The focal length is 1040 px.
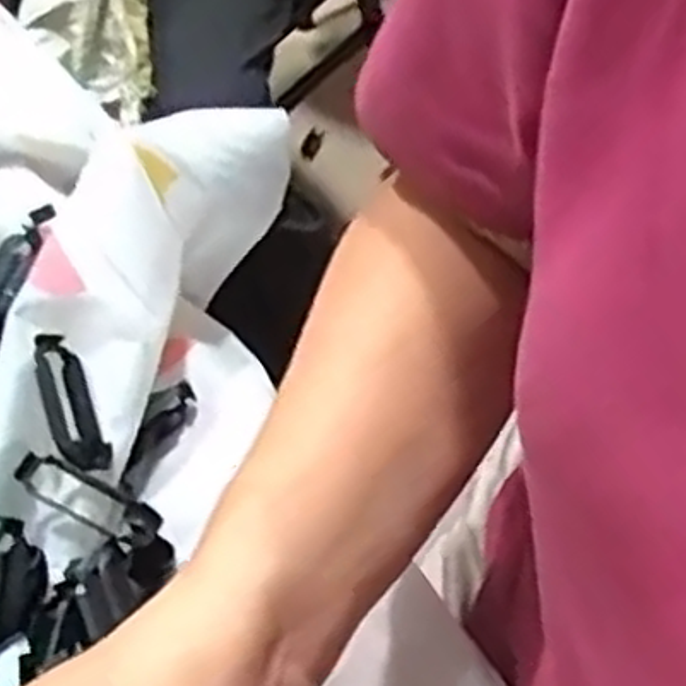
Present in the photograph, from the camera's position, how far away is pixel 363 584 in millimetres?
293

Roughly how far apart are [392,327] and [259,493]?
8.2 cm

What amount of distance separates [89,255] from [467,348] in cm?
16.6

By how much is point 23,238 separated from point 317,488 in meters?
0.244

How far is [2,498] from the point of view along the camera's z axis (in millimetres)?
392

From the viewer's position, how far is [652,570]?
226 mm

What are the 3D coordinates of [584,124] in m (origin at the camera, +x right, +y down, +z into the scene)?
(0.055, -0.048, 0.242)

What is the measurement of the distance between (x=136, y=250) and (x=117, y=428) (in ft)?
0.247

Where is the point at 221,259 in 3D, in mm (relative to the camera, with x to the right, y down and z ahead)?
(-57, -37, 508)

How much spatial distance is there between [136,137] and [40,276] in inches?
2.90

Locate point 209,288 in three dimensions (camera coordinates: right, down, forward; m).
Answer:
(-0.064, -0.024, 0.516)

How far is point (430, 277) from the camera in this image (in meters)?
0.359

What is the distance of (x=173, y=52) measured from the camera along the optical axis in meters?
0.757

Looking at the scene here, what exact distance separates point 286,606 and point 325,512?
33 mm

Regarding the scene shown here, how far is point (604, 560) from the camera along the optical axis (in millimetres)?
243

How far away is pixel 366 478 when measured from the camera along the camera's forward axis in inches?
11.94

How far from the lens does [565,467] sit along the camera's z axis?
253 mm

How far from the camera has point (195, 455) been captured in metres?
0.447
